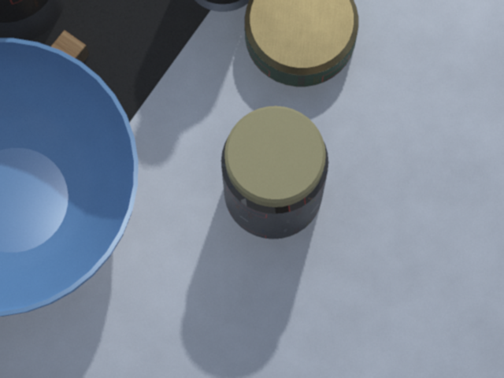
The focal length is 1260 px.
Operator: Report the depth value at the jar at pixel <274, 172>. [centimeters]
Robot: roughly 83.3 cm
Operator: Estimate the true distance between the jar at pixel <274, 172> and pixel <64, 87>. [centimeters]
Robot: roughly 18.2 cm
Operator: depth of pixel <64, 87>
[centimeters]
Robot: roughly 91.5 cm
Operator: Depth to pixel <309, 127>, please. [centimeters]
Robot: roughly 84.1 cm
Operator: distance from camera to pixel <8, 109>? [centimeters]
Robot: roughly 93.7 cm
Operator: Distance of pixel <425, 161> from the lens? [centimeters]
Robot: roughly 94.4 cm
